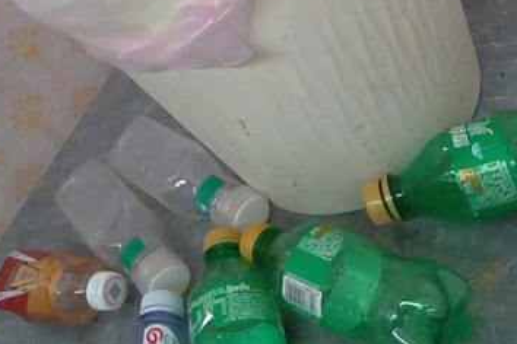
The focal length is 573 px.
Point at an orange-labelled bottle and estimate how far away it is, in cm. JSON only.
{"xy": [48, 289], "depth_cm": 46.5}
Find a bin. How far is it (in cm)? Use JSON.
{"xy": [355, 58], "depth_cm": 32.5}
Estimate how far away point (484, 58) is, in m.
0.46
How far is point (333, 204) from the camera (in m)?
0.42
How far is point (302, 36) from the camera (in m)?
0.30
